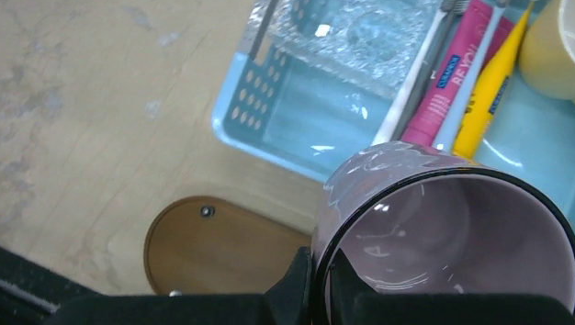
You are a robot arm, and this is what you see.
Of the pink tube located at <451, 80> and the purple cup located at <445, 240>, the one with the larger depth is the pink tube.
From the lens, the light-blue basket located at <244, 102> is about 12.1 inches away.
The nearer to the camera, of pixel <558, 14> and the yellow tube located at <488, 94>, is pixel <558, 14>.
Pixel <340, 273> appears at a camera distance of 4.3 inches.
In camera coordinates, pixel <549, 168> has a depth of 12.2 inches.
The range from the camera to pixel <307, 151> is 14.0 inches.
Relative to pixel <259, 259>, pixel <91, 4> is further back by 3.3 inches.
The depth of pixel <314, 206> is 13.9 inches.
